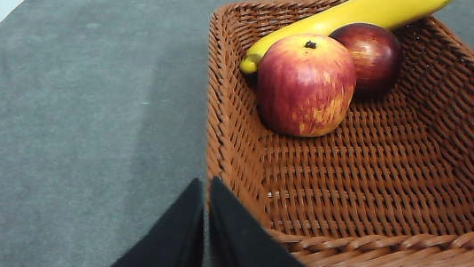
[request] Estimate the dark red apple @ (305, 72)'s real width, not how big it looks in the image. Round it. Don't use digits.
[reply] seven centimetres
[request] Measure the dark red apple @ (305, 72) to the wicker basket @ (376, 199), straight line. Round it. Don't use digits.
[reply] nine centimetres
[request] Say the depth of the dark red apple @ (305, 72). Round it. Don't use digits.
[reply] twenty-seven centimetres
